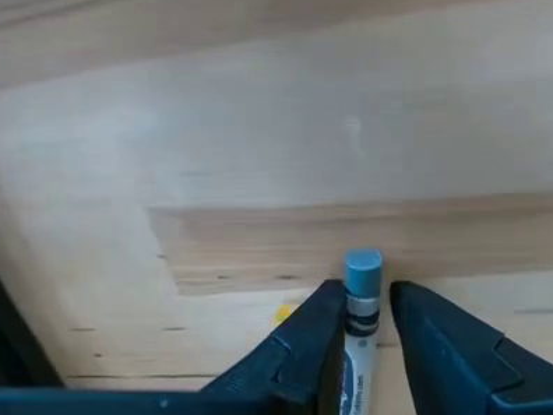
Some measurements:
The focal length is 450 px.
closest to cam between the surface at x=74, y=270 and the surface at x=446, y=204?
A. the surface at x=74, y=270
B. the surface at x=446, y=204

B

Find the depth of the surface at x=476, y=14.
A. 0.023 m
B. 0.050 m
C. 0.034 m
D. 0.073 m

D

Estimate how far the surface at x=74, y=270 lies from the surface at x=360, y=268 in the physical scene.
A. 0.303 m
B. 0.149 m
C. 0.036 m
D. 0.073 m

D

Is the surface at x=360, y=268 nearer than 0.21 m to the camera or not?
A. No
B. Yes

B

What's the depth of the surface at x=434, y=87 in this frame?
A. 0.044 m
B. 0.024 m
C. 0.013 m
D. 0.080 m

D

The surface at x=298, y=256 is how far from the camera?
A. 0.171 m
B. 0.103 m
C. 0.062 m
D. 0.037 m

B

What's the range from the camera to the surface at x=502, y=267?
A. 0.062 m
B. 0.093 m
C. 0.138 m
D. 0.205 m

B

